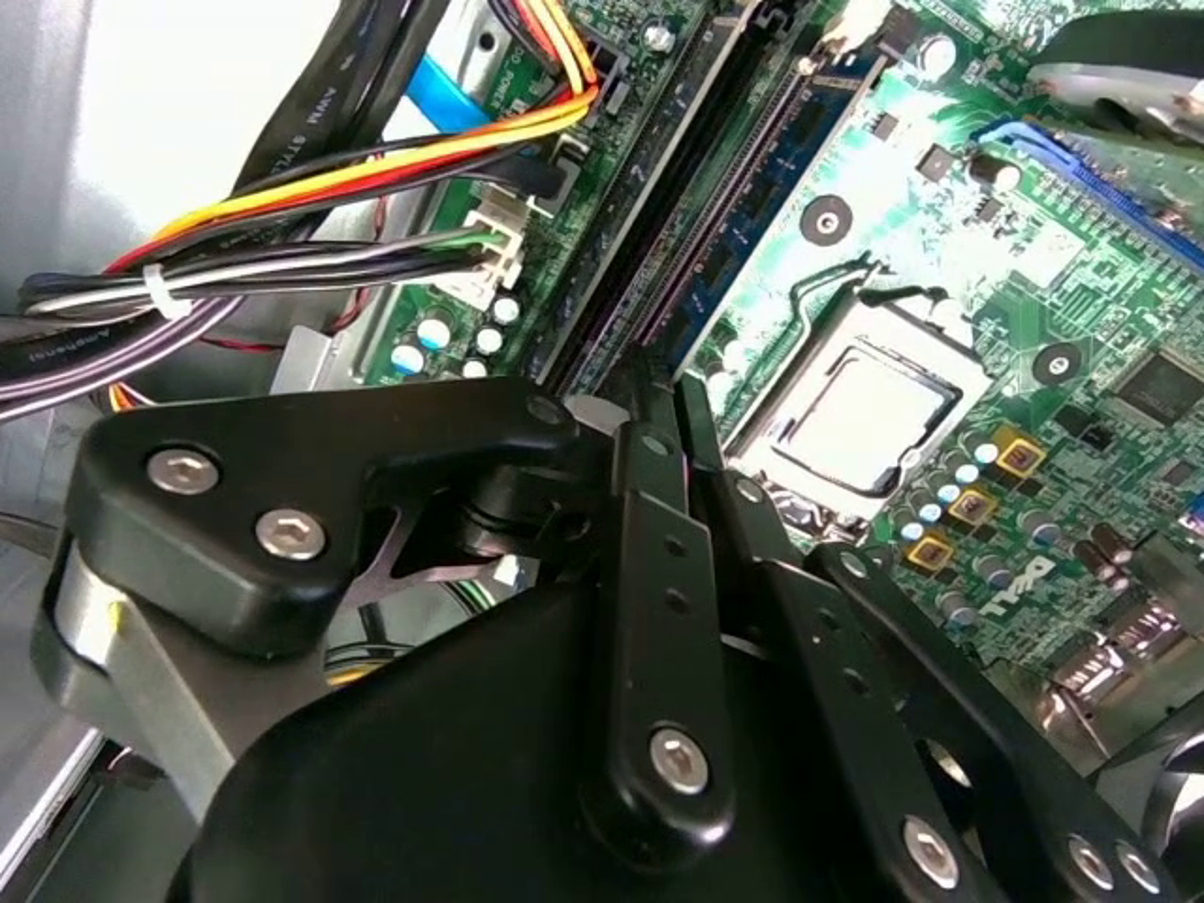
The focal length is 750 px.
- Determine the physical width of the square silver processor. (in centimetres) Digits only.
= 5.4
